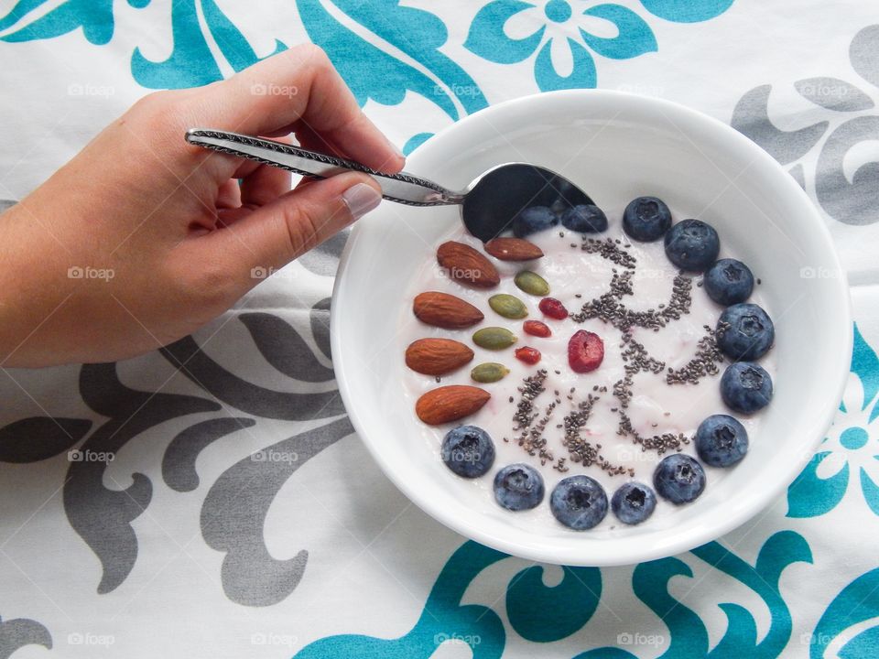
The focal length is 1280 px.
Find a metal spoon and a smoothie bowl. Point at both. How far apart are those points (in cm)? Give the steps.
Metal spoon: pixel (417, 191), depth ≈ 37.3 cm
Smoothie bowl: pixel (595, 336), depth ≈ 38.2 cm
Offset across the image ≈ 6.8 cm
Depth offset = 38.2 - 37.3 = 0.9 cm
Total distance = sqrt(offset across the image^2 + depth offset^2) = sqrt(6.8^2 + 0.9^2) = 6.9 cm
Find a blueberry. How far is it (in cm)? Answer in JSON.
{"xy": [744, 331], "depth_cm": 37.3}
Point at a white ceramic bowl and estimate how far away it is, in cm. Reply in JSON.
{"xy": [606, 171], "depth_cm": 39.5}
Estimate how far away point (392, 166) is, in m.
0.371
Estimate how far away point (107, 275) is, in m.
0.355
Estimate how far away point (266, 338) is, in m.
0.404
